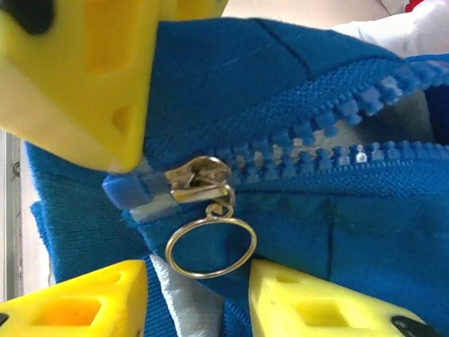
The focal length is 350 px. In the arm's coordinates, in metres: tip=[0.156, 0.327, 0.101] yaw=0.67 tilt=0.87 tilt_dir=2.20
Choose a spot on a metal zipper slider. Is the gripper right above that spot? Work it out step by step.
Metal zipper slider: pixel (198, 177)
Where the gripper would land: (199, 278)
Gap right in the picture ≈ -0.003 m
Gap up in the picture ≈ 0.016 m
Picture right, in the arm's axes = (cos(yaw), sin(yaw)) = (cos(0.67), sin(0.67)) = (0.784, 0.621)
Picture up, in the arm's axes = (-sin(yaw), cos(yaw)) = (-0.621, 0.784)
Move = gap right * picture right + gap up * picture up = -0.003 * (0.784, 0.621) + 0.016 * (-0.621, 0.784) = (-0.012, 0.011) m
Goal = tip + move = (0.156, 0.327) + (-0.012, 0.011) = (0.144, 0.338) m
Distance to move = sqrt((-0.012)^2 + 0.011^2) = 0.016 m
Lined up (within 0.02 m)? 0.016 < 0.02, so yes
